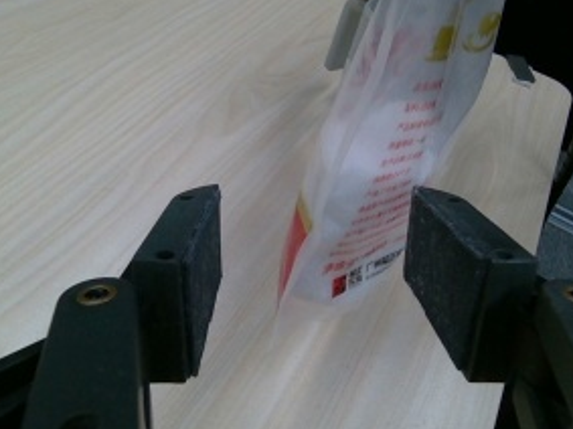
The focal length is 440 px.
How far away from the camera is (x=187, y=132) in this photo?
13.15 inches

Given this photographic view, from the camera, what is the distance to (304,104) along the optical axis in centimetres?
37.8

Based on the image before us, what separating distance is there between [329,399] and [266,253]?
9.5cm

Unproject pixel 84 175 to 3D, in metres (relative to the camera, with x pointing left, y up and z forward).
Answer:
(0.135, 0.026, 0.294)

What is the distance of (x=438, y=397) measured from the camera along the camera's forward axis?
0.784 ft

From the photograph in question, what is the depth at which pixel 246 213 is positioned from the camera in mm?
296

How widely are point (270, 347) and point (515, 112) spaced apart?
13.36 inches

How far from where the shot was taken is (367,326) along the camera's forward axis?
0.26 meters

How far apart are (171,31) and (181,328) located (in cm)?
39.2

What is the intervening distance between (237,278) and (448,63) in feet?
0.58

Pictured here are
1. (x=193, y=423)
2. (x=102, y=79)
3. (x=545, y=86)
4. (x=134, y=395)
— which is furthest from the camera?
(x=545, y=86)

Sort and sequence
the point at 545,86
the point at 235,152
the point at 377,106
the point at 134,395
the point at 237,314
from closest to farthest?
the point at 134,395 < the point at 377,106 < the point at 237,314 < the point at 235,152 < the point at 545,86

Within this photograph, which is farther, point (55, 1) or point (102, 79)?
point (55, 1)

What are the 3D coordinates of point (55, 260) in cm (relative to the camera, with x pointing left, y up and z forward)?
(13.3, -2.6, 25.3)

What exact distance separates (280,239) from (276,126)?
11.0 centimetres

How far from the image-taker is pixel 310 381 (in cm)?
23.4

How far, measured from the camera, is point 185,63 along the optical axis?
386 millimetres

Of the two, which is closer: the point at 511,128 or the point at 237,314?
the point at 237,314

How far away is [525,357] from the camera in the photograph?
79mm

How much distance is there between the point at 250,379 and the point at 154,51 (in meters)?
0.30

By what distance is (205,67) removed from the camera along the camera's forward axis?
1.267 feet

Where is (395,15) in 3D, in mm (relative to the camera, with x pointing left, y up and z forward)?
(-30, 54, 119)
